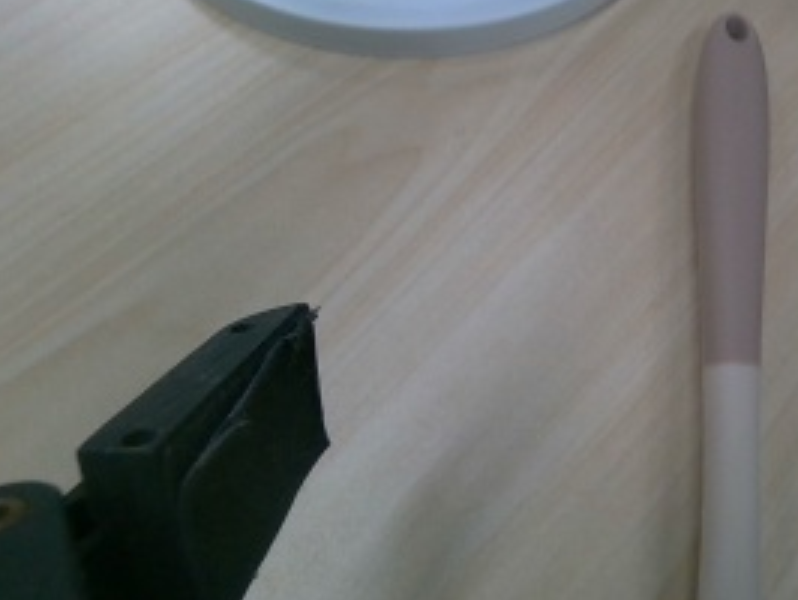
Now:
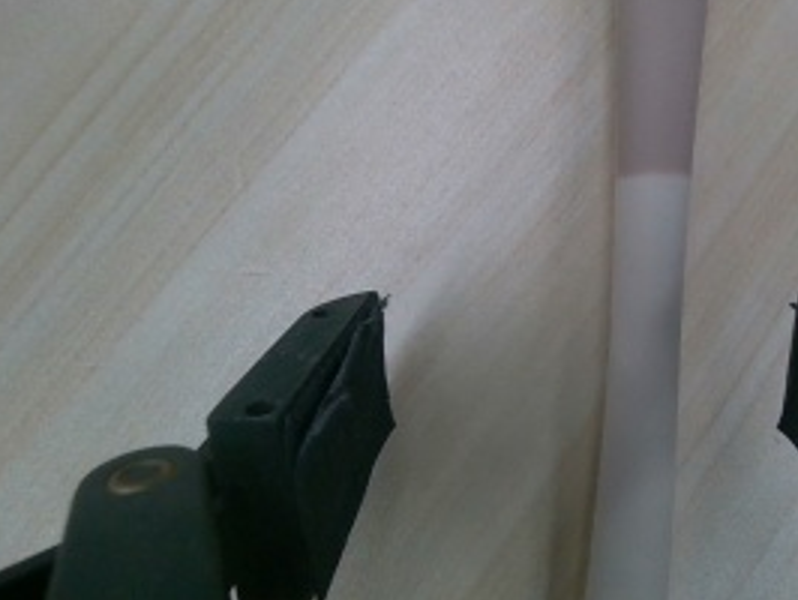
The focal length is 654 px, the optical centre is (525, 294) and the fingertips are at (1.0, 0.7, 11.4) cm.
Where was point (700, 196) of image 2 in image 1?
[769, 382]
